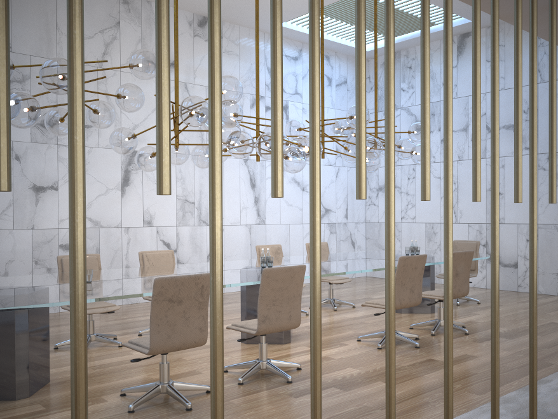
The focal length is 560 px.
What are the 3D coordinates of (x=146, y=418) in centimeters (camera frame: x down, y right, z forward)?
(148, -94, 397)

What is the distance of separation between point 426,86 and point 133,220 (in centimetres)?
833

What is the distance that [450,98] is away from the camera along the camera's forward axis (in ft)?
4.71

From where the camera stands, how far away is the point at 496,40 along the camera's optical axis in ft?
5.23

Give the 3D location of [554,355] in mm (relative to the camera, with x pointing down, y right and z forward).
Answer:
(1475, 2792, 5637)

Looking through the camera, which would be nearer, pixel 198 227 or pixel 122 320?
pixel 122 320

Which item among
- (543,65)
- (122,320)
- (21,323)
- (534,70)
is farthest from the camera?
(543,65)

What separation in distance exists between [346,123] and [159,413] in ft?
17.3

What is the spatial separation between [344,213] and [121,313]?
5.85 metres

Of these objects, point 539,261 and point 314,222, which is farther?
point 539,261

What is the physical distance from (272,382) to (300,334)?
198 centimetres

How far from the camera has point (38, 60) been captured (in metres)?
8.29

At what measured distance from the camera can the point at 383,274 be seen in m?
12.6

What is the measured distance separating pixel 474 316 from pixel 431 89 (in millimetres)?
5592

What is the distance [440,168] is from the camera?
1152 cm

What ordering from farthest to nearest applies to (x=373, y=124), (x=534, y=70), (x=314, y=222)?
(x=373, y=124) → (x=534, y=70) → (x=314, y=222)

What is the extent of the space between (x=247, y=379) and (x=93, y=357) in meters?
1.81

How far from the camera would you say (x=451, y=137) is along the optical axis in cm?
144

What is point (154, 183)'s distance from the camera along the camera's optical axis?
9.48 metres

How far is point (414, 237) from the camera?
1199 cm

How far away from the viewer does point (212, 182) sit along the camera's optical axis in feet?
3.16

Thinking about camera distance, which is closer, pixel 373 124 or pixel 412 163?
pixel 412 163

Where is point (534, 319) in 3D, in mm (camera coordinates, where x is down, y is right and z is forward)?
(344, 800, 1743)
